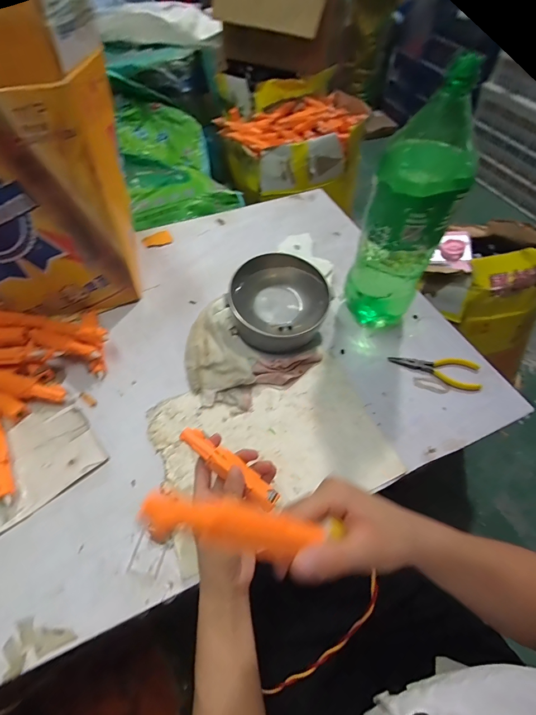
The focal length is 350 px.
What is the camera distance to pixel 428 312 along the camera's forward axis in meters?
0.56

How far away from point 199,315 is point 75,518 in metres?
0.30

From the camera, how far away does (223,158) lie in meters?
1.02

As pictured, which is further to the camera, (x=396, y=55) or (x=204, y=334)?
(x=396, y=55)

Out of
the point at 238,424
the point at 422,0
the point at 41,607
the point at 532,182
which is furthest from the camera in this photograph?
the point at 422,0

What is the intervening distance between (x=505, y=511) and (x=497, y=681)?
93.6 cm

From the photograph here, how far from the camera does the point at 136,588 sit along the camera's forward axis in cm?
34.6

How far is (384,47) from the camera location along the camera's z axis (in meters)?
1.53

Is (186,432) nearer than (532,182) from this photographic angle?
Yes

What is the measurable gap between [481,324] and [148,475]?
0.58 metres

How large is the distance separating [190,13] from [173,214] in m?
0.73

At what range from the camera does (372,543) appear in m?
0.24

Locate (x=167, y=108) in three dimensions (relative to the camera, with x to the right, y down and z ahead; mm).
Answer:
(-260, -648, 913)

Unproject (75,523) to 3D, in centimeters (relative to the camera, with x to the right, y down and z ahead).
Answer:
(-20.7, 17.8, 37.7)

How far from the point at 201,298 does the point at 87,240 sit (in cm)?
18.4

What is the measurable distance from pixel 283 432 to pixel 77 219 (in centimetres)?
36.7

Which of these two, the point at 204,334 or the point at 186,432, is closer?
the point at 186,432

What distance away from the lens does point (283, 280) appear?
504 mm

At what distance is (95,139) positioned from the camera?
15.64 inches

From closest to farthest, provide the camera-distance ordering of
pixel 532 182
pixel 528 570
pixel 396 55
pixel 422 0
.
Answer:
pixel 528 570 → pixel 532 182 → pixel 422 0 → pixel 396 55

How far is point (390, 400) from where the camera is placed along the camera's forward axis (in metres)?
0.48

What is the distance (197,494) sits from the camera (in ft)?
1.19

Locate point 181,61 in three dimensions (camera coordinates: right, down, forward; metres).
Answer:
(-0.227, -0.772, 0.918)
